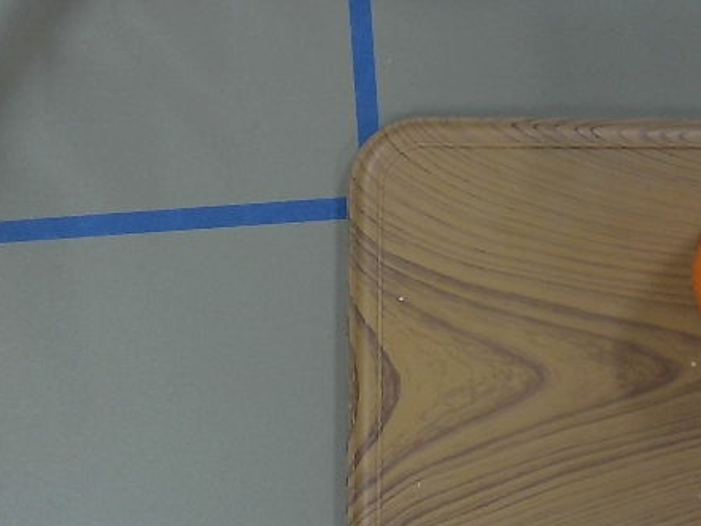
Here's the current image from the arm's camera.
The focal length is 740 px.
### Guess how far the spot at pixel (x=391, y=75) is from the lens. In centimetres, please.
around 34.3 cm

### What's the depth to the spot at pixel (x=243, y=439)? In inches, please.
around 13.5 in

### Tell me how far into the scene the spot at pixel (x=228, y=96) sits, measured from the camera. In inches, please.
around 13.5 in

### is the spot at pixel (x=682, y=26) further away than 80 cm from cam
nope

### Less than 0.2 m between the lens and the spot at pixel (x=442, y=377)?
nope

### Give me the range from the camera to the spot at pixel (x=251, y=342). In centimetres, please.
around 34.3 cm

